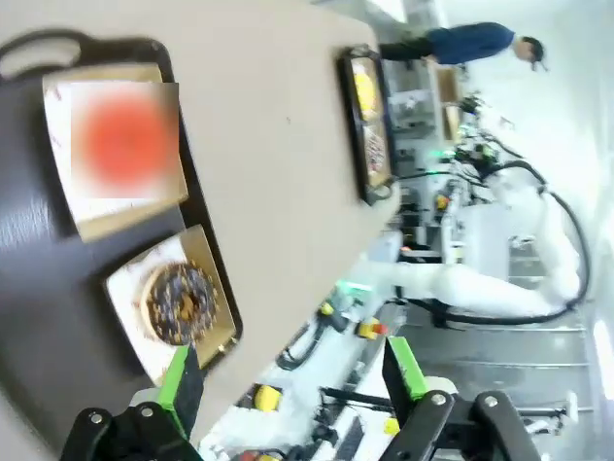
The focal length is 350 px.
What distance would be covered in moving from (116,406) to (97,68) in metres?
0.34

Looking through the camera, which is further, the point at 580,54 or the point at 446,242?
the point at 580,54

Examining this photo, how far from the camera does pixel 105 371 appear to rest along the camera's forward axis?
0.966 feet

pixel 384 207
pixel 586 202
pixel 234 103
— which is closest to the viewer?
pixel 234 103

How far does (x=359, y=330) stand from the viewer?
1.22m

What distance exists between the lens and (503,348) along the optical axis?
344.2 centimetres

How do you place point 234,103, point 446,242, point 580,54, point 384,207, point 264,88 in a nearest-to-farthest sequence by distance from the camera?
point 234,103 → point 264,88 → point 384,207 → point 446,242 → point 580,54

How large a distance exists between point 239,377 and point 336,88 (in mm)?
637

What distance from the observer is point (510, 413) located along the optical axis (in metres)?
0.09

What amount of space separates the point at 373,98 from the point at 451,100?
171.3 centimetres

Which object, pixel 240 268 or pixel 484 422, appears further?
pixel 240 268

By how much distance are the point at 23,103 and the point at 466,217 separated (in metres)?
2.72

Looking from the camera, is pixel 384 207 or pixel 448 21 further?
pixel 448 21

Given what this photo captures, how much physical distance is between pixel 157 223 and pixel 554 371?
13.502ft

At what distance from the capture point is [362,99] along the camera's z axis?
78.6cm

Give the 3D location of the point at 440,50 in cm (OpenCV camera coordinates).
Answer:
(105.6, -142.1, 239.5)

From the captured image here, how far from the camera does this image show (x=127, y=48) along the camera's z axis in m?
0.30

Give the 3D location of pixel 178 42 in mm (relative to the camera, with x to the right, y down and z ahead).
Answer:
(-161, -238, 381)

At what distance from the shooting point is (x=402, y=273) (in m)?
1.05

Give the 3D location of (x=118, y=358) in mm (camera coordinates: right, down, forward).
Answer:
(-194, 131, 310)

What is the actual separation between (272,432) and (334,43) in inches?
37.79

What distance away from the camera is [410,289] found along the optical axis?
1.03 meters

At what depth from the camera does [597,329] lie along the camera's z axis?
2948mm
